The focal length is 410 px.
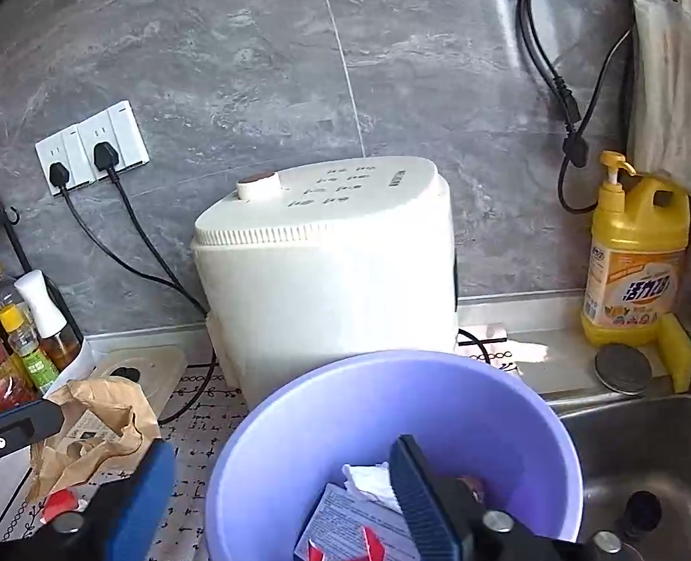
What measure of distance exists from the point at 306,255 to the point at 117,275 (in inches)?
16.77

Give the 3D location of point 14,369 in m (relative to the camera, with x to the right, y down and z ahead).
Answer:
(-0.487, 0.119, 0.449)

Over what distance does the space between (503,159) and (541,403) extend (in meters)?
0.320

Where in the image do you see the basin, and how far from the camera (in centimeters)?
(313, 432), 26.1 centimeters

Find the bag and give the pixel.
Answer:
[100,432]

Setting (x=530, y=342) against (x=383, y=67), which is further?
(x=530, y=342)

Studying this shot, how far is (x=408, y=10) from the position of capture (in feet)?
1.212

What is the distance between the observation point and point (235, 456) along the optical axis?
0.682ft

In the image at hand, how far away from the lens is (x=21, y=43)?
0.366m

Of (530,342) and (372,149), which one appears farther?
(530,342)

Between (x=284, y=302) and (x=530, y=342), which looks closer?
(x=284, y=302)

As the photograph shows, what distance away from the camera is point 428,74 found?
1.320ft

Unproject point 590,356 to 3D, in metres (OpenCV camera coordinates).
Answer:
(0.318, 0.084, 0.450)

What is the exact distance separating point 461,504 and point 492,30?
1.506 feet

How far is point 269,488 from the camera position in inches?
9.09

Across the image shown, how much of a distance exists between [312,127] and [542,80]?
0.274 metres

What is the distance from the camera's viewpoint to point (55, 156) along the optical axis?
44.6cm

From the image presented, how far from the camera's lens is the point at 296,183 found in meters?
0.354

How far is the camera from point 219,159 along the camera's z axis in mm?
459
